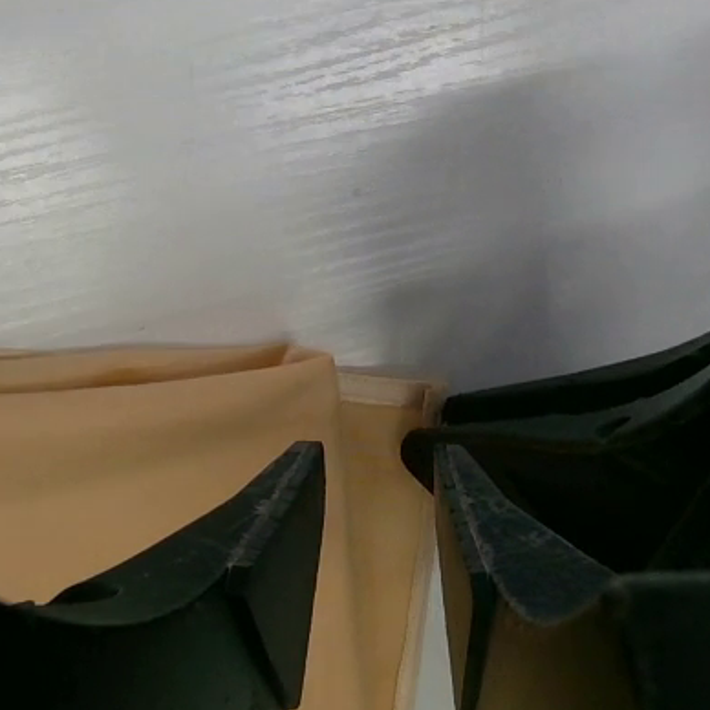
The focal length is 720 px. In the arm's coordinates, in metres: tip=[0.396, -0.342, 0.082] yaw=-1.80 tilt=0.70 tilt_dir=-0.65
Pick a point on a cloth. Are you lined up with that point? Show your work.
Cloth: pixel (4, 473)
Spot straight below the gripper: (315, 382)
Offset right in the image ≈ -0.083 m
Offset up in the image ≈ -0.016 m
Image right, in the arm's axes = (cos(yaw), sin(yaw)) = (cos(-1.80), sin(-1.80)) = (-0.227, -0.974)
Image up, in the arm's axes = (-sin(yaw), cos(yaw)) = (0.974, -0.227)
Move = offset right × image right + offset up × image up = -0.083 × (-0.227, -0.974) + (-0.016) × (0.974, -0.227) = (0.003, 0.084) m
Target = tip + move = (0.396, -0.342) + (0.003, 0.084) = (0.399, -0.258) m
Distance to move = √(0.003² + 0.084²) = 0.084 m
Lined up (within 0.02 m)? 0.084 ≥ 0.02, so no
